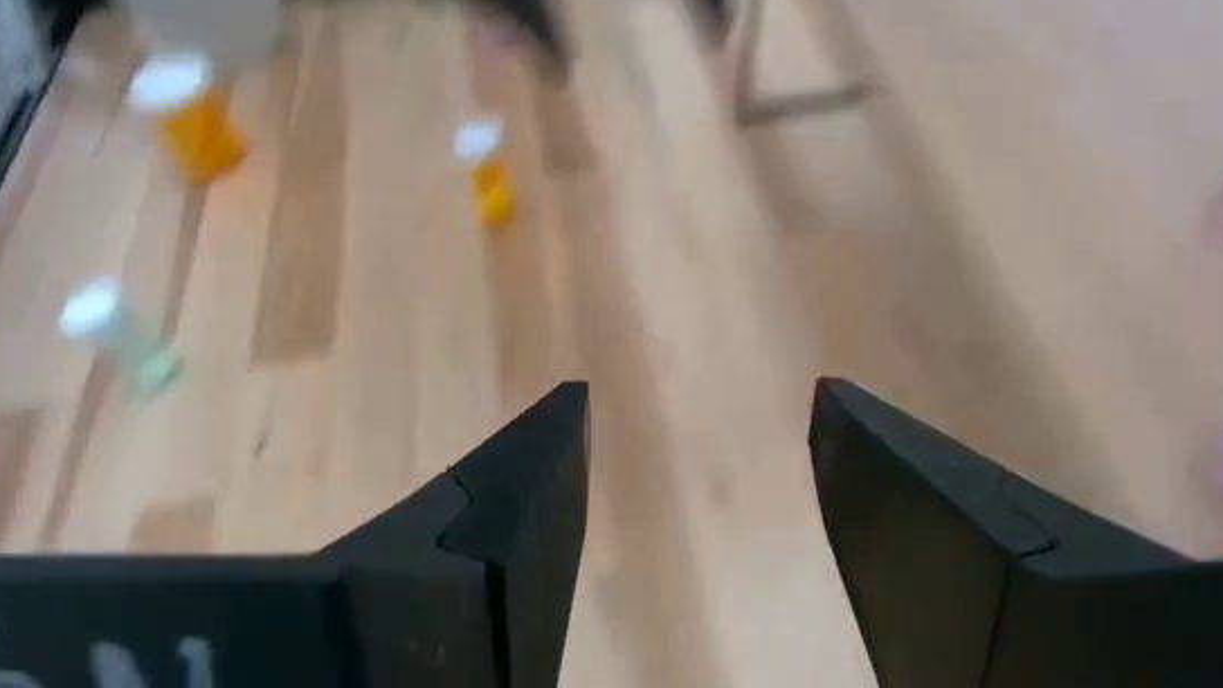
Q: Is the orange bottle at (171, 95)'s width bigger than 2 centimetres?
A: yep
